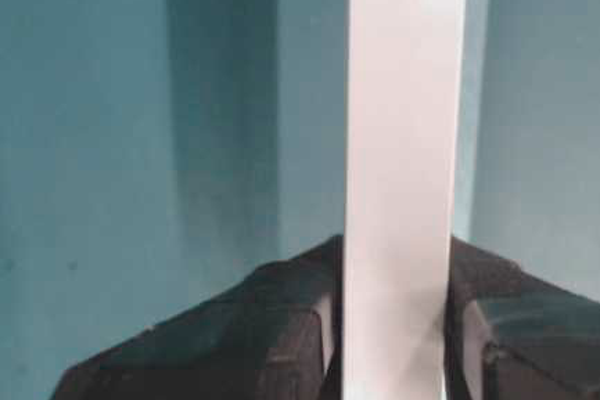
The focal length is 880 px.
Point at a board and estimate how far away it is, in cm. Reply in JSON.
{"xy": [403, 90], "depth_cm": 11.7}
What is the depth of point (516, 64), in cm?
27.3
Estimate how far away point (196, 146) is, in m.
0.281
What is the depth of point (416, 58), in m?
0.116
